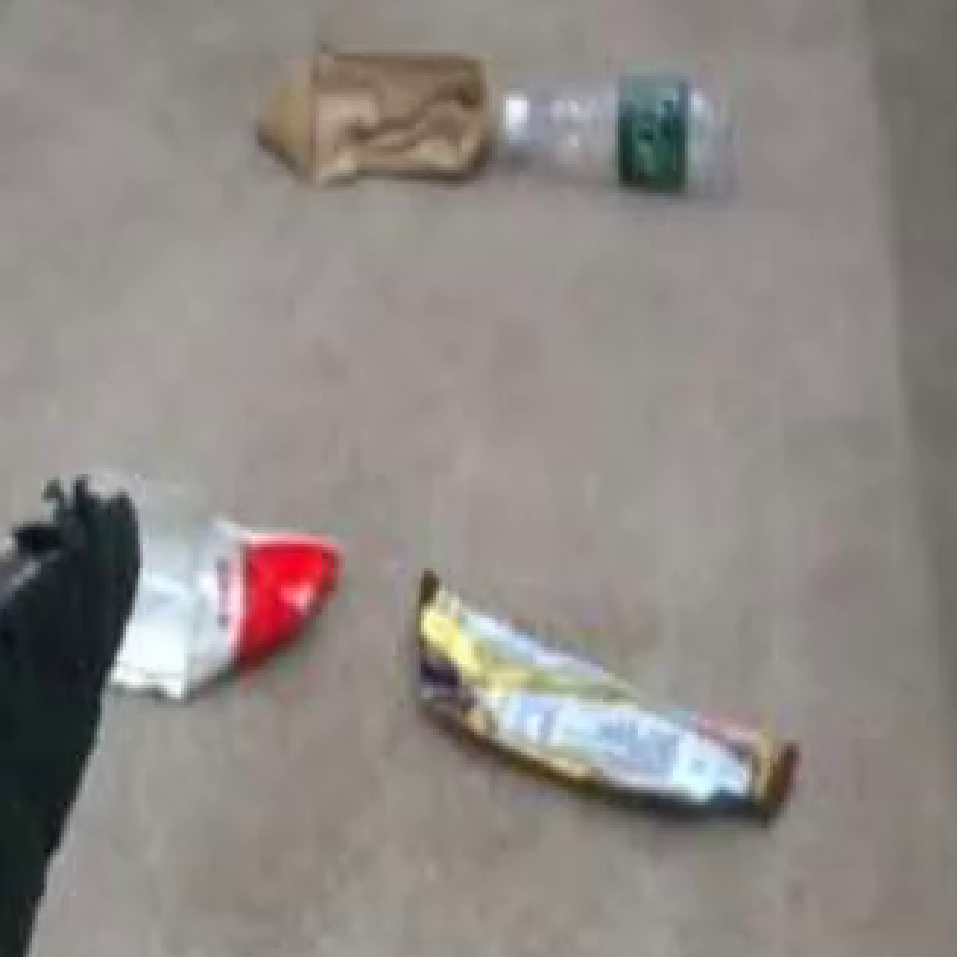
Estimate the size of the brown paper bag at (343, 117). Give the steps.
Real size ≈ 18.2 cm
Opposite edges: (261, 117), (493, 117)
Size in pixels = 493 - 261 = 232 px
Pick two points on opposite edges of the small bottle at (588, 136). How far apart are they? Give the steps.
Real size ≈ 18.1 cm
Opposite edges: (498, 136), (727, 136)
Size in pixels = 727 - 498 = 229 px
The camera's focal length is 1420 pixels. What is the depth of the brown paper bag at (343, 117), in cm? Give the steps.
Distance from the camera = focal length * real size / size in pixels = 1420 * 18.2 / 232 = 111.4 cm
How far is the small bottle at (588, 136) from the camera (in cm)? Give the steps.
Distance from the camera = focal length * real size / size in pixels = 1420 * 18.1 / 229 = 112.2 cm
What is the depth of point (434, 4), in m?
1.369
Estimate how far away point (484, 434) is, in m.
0.888
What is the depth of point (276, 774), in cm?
68.5
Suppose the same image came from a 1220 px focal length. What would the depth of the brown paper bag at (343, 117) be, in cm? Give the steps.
Distance from the camera = focal length * real size / size in pixels = 1220 * 18.2 / 232 = 95.7 cm
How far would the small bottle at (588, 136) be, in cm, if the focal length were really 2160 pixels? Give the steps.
Distance from the camera = focal length * real size / size in pixels = 2160 * 18.1 / 229 = 170.7 cm
